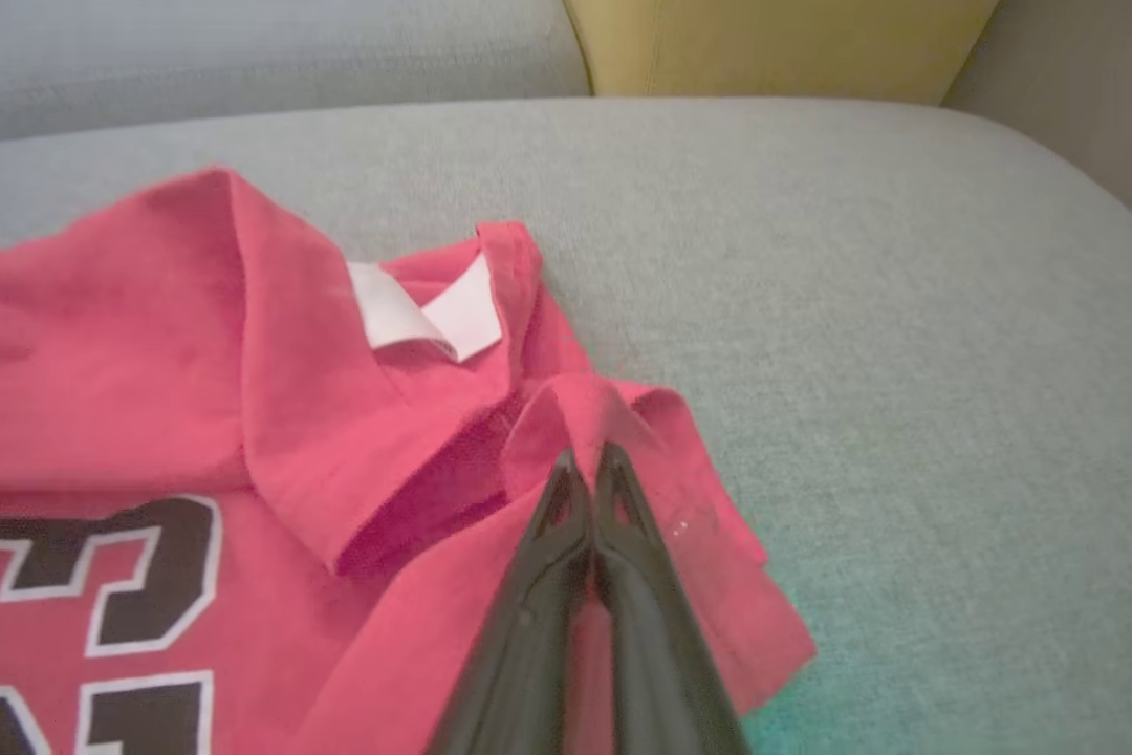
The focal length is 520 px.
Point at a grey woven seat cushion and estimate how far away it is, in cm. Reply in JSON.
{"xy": [51, 66], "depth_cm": 36.1}
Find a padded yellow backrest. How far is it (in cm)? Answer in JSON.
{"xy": [829, 48], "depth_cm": 38.7}
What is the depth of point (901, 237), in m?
0.229
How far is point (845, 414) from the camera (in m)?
0.171
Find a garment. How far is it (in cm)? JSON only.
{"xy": [103, 625], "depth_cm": 11.5}
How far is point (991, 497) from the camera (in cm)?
15.9
